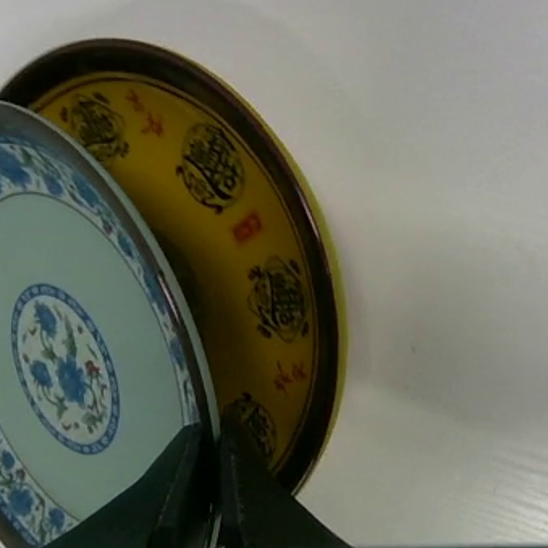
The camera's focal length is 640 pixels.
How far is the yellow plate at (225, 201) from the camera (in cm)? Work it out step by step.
Real size ≈ 11.8 cm
Edges: (83, 42), (338, 398)
Size in the image = √((338 − 83)² + (398 − 42)²) = 438 px
Distance = focal length × real size ÷ size in the image = 640 × 11.8 ÷ 438 = 17.2 cm
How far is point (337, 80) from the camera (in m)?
0.17
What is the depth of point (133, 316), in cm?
16.6
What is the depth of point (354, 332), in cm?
18.2
